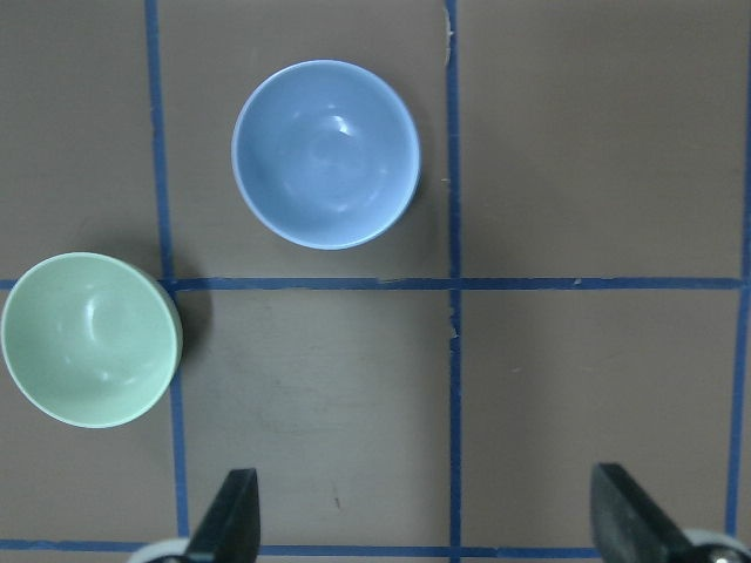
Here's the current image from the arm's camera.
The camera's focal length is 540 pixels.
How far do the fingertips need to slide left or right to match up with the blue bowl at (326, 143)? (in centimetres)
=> 5.6 left
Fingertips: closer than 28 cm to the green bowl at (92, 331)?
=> no
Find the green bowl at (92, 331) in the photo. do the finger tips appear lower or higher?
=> lower
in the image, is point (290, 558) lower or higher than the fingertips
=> lower
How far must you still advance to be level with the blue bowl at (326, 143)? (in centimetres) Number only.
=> 29.3
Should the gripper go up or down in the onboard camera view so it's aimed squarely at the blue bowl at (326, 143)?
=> up
